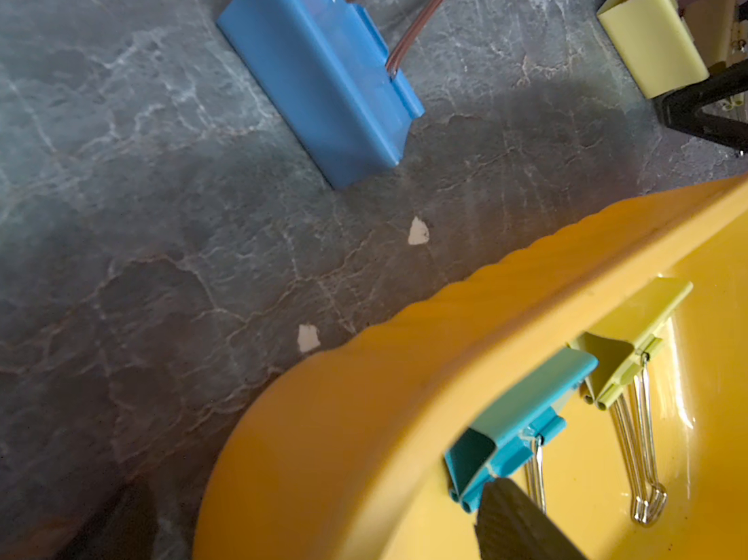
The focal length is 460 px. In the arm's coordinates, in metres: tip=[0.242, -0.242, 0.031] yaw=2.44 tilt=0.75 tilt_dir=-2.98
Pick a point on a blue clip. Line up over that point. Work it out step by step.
Blue clip: at (491, 452)
Going straight down, the gripper lands at: (270, 465)
Gap right in the image ~ 0.056 m
Gap up in the image ~ -0.001 m
Image right, in the arm's axes = (cos(yaw), sin(yaw)) = (cos(2.44), sin(2.44)) = (-0.764, 0.645)
Image up, in the arm's axes = (-sin(yaw), cos(yaw)) = (-0.645, -0.764)
Move = gap right * image right + gap up * image up = 0.056 * (-0.764, 0.645) + (-0.001) * (-0.645, -0.764) = (-0.042, 0.037) m
Goal = tip + move = (0.242, -0.242) + (-0.042, 0.037) = (0.200, -0.205) m
Distance to move = sqrt((-0.042)**2 + 0.037**2) = 0.056 m
Lined up to begin with (within 0.02 m)? 0.056 >= 0.02, so no
